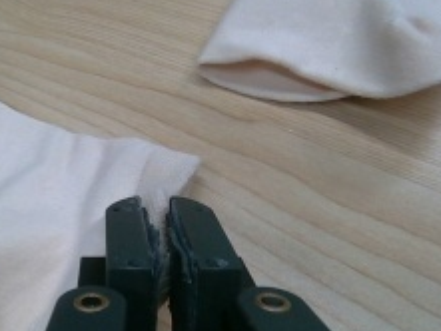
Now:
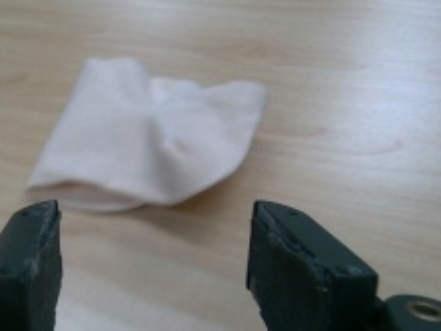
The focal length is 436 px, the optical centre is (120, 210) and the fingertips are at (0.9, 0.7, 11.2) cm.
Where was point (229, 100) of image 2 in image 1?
out of view
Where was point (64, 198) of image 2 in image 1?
[239, 82]
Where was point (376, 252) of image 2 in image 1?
out of view
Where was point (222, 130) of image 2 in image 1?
out of view
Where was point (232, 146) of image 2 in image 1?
out of view
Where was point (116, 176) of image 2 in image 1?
[315, 59]
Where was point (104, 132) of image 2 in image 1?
[304, 6]
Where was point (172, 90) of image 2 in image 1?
out of view
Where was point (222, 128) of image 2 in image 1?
out of view
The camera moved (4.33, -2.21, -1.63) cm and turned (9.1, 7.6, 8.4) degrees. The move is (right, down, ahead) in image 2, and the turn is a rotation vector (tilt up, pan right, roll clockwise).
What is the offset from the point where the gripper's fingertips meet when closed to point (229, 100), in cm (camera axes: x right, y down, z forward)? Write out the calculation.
In image 1: out of view, so can't triangulate
Depth by eye ≈ 19.1 cm
Right of the camera = (x − centre x) × depth / focal length = (229 − 120) × 19.1 / 436 = 4.8 cm
Down from the camera = (y − centre y) × depth / focal length = (100 − 210) × 19.1 / 436 = -4.8 cm
Offset = (right, down, depth) − fingertips = (4.8, -4.8, 19.1) − (0.9, 0.7, 11.2) = (3.9, -5.5, 7.9) cm
If I closed now, would that point be between the fingertips? no
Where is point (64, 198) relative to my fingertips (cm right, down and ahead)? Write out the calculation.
In image 1: (239, 82)
Lens distortion: small
Corrected for the turn = (239, 82) rotated by (-9.1, -7.6, -8.4) degrees = (162, 146)
Shift in x = 162 − 64 = 98 px
Pixels from centre = 162 − 120 = 42 px
Depth = (focal length × move right − pixels from centre × move ahead) / shift = (436 × 4.33 − 42 × (-1.63)) / 98 = (1887.88 − (-68.46)) / 98 = 1956.34 / 98 = 20.0 cm
Right of the camera = (x − centre x) × depth / focal length = (64 − 120) × 20.0 / 436 = -2.6 cm
Down from the camera = (y − centre y) × depth / focal length = (198 − 210) × 20.0 / 436 = -0.6 cm
Offset = (right, down, depth) − fingertips = (-2.6, -0.6, 20.0) − (0.9, 0.7, 11.2) = (-3.5, -1.3, 8.8) cm
If I closed now, would that point be between the fingertips? no
